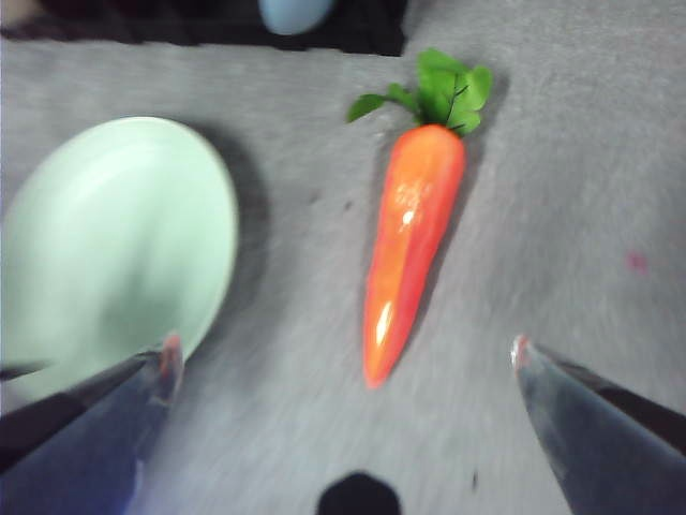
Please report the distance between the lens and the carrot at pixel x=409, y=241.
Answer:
25.0 cm
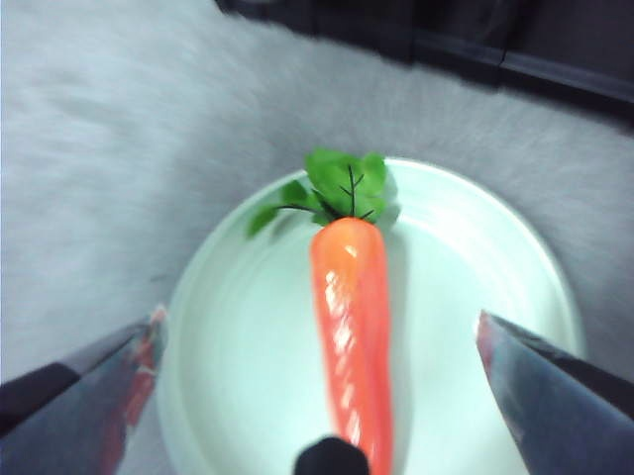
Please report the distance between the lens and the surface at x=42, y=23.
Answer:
43.0 cm
